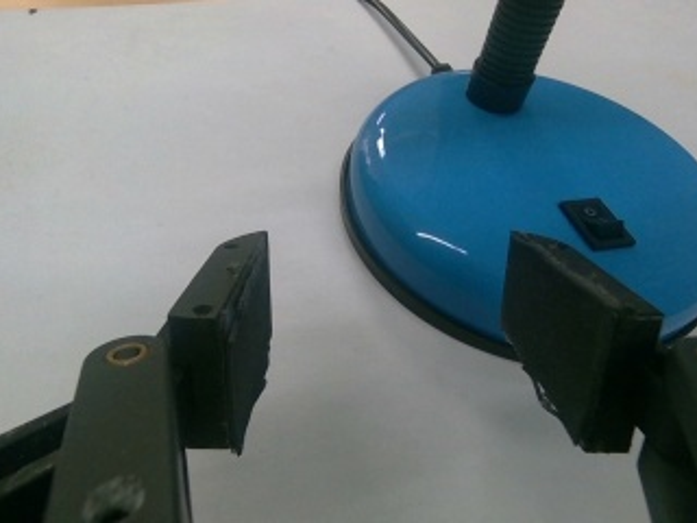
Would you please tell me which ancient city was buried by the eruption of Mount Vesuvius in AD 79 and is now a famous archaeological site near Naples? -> The city was Pompeii.
Check which of the small black rocker switch at 595,221 and the spot at 445,125 is farther from the camera. Answer in a sentence. -> The spot at 445,125 is more distant.
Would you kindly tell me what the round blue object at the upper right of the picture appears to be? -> The base of a desk lamp
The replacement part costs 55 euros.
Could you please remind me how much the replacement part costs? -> 55 euros
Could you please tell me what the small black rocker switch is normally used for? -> It is normally used to turn an electrical device on or off.
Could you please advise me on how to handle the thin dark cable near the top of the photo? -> Please avoid pulling or sharply bending the cable, as that could damage it.
depth from camera for the spot at 173,68
Use centimetres. A rough figure will do. Tell me briefly. -> 23 cm from the camera.
